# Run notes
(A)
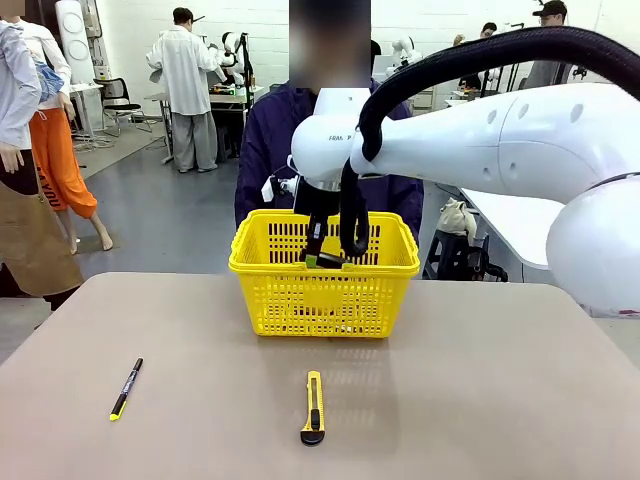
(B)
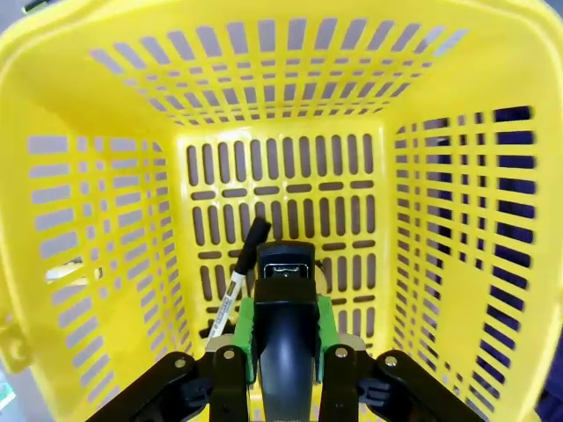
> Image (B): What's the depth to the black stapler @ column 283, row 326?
12.0 centimetres
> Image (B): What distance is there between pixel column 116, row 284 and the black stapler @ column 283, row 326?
11.4 centimetres
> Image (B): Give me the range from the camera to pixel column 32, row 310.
10.3 centimetres
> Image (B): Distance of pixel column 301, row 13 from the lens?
10.2 centimetres
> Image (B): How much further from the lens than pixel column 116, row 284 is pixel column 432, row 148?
2.6 centimetres
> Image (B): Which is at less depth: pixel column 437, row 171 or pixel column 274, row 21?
Pixel column 274, row 21
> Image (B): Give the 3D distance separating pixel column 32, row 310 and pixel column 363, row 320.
27.4 centimetres
